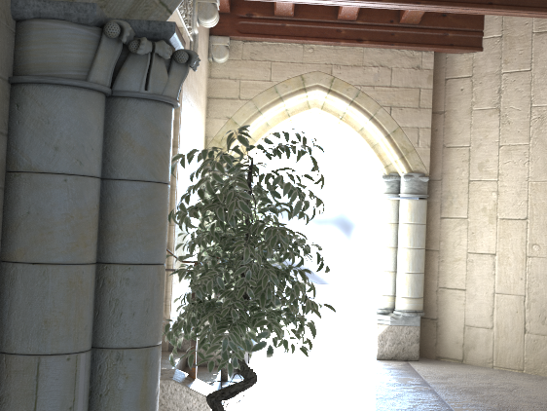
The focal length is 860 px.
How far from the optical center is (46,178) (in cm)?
226

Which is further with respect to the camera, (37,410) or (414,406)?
(414,406)

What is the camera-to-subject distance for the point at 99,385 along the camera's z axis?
7.89ft

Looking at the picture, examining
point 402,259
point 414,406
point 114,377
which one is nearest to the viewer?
point 114,377

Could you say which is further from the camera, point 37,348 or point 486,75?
point 486,75

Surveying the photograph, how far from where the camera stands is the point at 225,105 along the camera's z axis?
26.6 feet

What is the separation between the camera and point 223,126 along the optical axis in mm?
8117

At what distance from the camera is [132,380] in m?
2.43

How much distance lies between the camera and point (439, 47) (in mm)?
7988

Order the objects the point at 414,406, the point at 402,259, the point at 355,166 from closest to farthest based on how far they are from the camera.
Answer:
the point at 414,406 < the point at 402,259 < the point at 355,166

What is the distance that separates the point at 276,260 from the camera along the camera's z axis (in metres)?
3.94

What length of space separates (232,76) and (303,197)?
14.4 ft

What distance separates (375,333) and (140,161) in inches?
239

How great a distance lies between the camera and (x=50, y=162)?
89.0 inches

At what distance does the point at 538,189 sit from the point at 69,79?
5.98 m

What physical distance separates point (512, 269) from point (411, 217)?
3.46 ft

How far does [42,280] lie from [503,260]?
20.0 ft

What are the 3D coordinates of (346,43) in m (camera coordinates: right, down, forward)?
(0.69, -1.51, 7.99)

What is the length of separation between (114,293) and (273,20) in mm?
5943

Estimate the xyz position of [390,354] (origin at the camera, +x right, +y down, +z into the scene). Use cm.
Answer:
(110, 140, 802)

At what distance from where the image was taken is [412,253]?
8.04 meters

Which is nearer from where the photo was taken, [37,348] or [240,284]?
[37,348]

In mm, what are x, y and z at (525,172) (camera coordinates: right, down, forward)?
(2261, -293, 7611)
